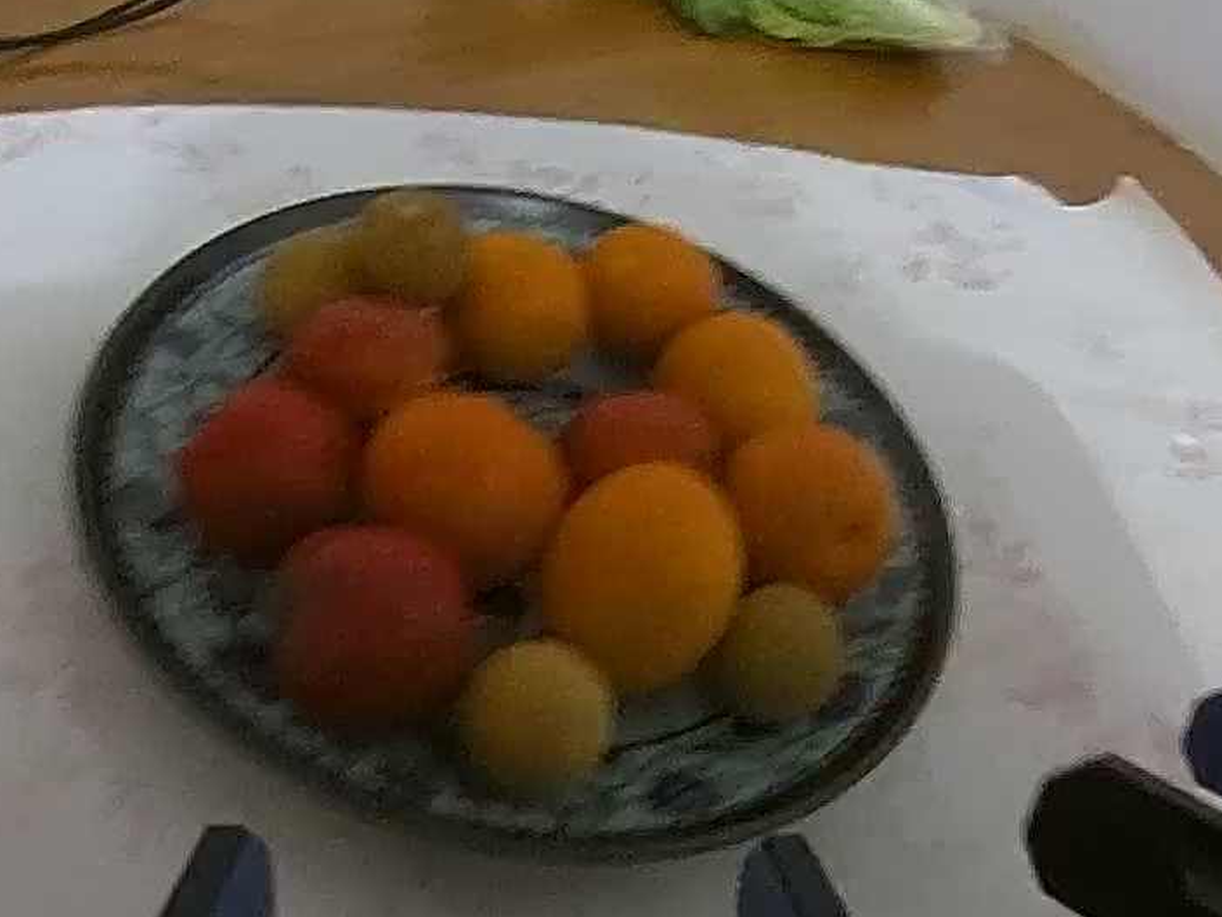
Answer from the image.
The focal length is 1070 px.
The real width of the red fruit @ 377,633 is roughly 0.028 metres.
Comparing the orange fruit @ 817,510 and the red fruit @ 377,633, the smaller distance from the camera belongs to the red fruit.
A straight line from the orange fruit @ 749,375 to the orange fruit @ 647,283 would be 0.031 metres long.
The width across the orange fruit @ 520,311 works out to 0.029 metres.
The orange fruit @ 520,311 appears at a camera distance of 0.210 metres.
